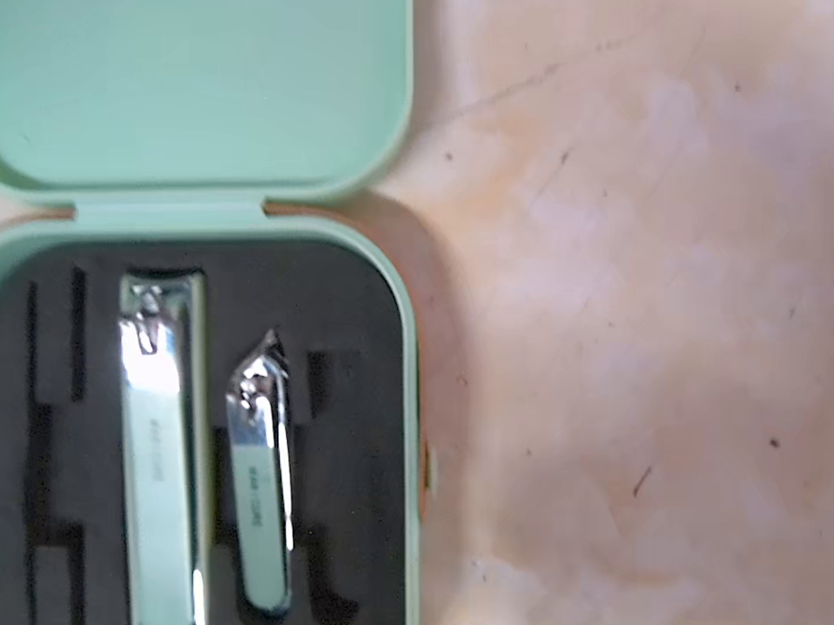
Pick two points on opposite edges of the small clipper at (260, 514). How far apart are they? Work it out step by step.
True size ~ 5.8 cm
Edge pixels: (255, 347), (264, 613)
Apparent size = sqrt((264 - 255)**2 + (613 - 347)**2) = 266 px
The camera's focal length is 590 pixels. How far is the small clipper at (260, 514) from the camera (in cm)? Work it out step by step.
Depth = focal length * true size / apparent size = 590 * 5.8 / 266 = 12.9 cm
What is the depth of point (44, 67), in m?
0.148
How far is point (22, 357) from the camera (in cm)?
13.7
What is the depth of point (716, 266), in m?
0.147
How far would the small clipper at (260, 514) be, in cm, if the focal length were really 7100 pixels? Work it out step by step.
Depth = focal length * true size / apparent size = 7100 * 5.8 / 266 = 154.8 cm
